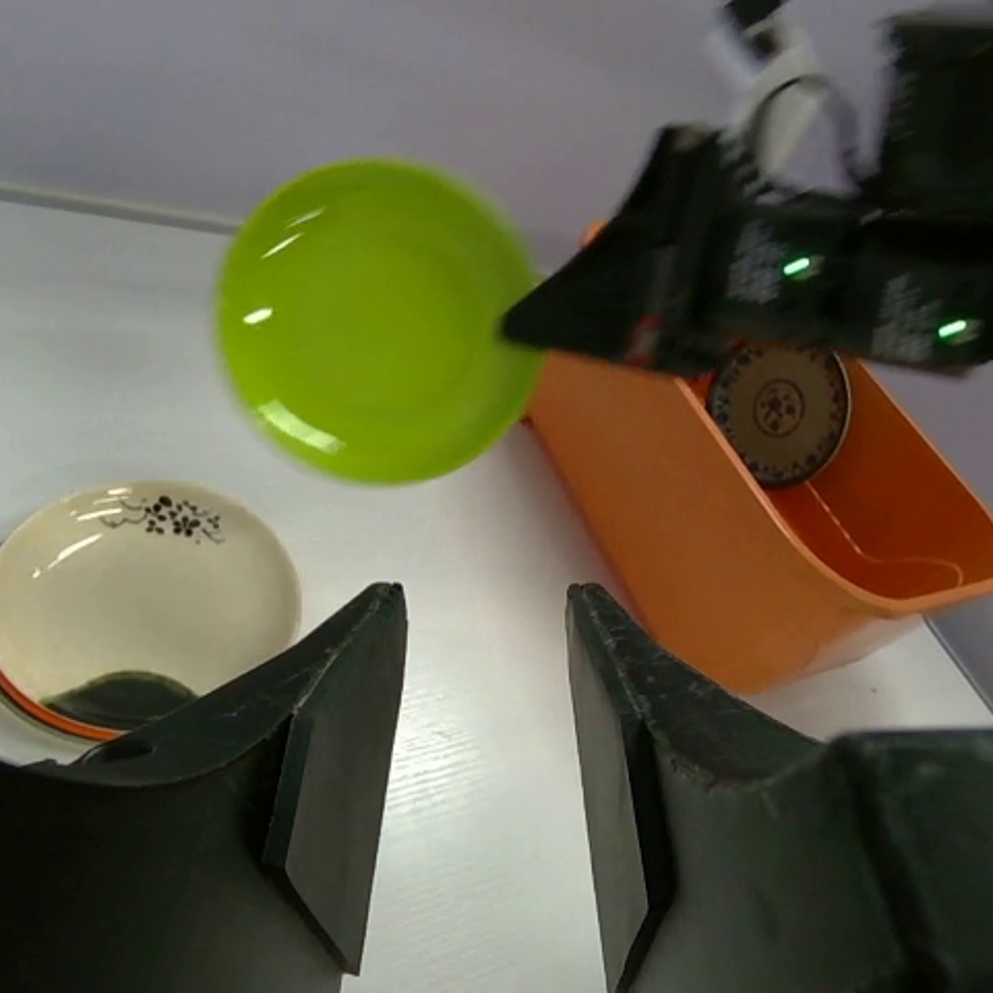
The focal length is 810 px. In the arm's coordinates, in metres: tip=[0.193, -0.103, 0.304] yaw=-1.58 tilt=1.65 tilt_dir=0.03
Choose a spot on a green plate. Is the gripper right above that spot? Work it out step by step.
Green plate: at (369, 284)
Going straight down, the gripper lands at: (195, 982)
Offset right in the image ≈ -0.019 m (measured in the arm's xy plane; from this camera angle, the point appears right of the landing spot)
Offset up in the image ≈ 0.245 m
Image right, in the arm's axes = (cos(yaw), sin(yaw)) = (cos(-1.58), sin(-1.58)) = (-0.009, -1.000)
Image up, in the arm's axes = (-sin(yaw), cos(yaw)) = (1.000, -0.009)
Move = offset right · image right + offset up · image up = -0.019 · (-0.009, -1.000) + 0.245 · (1.000, -0.009) = (0.245, 0.017) m
Goal = tip + move = (0.193, -0.103) + (0.245, 0.017) = (0.438, -0.086) m
Distance to move = √(0.245² + 0.017²) = 0.246 m
Lined up (within 0.02 m)? 0.246 ≥ 0.02, so no
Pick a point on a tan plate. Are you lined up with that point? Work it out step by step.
Tan plate: at (139, 594)
Going straight down, the gripper lands at: (195, 982)
Offset right in the image ≈ -0.076 m
Offset up in the image ≈ 0.174 m
Image right, in the arm's axes = (cos(yaw), sin(yaw)) = (cos(-1.58), sin(-1.58)) = (-0.009, -1.000)
Image up, in the arm's axes = (-sin(yaw), cos(yaw)) = (1.000, -0.009)
Move = offset right · image right + offset up · image up = -0.076 · (-0.009, -1.000) + 0.174 · (1.000, -0.009) = (0.175, 0.074) m
Goal = tip + move = (0.193, -0.103) + (0.175, 0.074) = (0.368, -0.029) m
Distance to move = √(0.175² + 0.074²) = 0.190 m
Lined up (within 0.02 m)? 0.190 ≥ 0.02, so no
